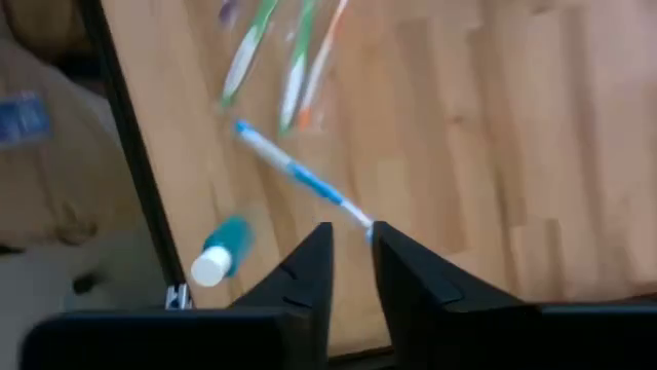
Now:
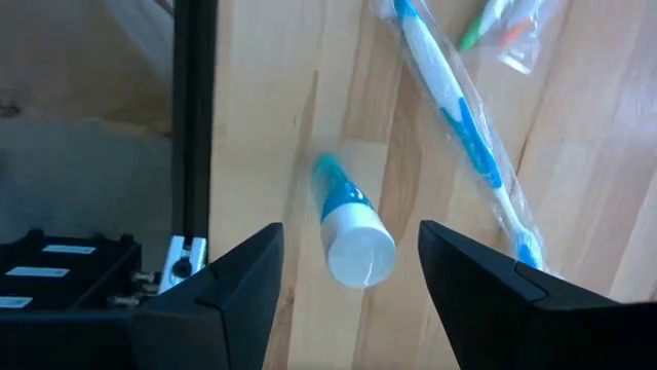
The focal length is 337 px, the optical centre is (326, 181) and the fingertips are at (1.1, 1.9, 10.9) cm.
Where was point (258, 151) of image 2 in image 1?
[195, 225]
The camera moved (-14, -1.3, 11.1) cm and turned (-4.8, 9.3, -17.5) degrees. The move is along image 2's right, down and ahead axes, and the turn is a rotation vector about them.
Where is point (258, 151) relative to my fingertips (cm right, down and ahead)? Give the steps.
Same point in image 1: (195, 225)
Lens distortion: small
Corrected for the turn = (195, 225) rotated by (4.8, -9.3, 17.5) degrees = (125, 146)
Parallax in x = 125 - 258 = -133 px
Pixels from centre = 125 - 326 = -201 px
Depth = (focal length × move right - pixels from centre × move ahead) / parallax = (337 × (-14) - (-201) × 11.1) / (-133) = (-4718 - (-2231.1)) / (-133) = -2486.9 / (-133) = 18.7 cm
Right of the camera = (x - centre x) × depth / focal length = (258 - 326) × 18.7 / 337 = -3.8 cm
Down from the camera = (y - centre y) × depth / focal length = (151 - 181) × 18.7 / 337 = -1.7 cm
Offset = (right, down, depth) - fingertips = (-3.8, -1.7, 18.7) - (1.1, 1.9, 10.9) = (-4.9, -3.6, 7.8) cm
Between the fingers? no
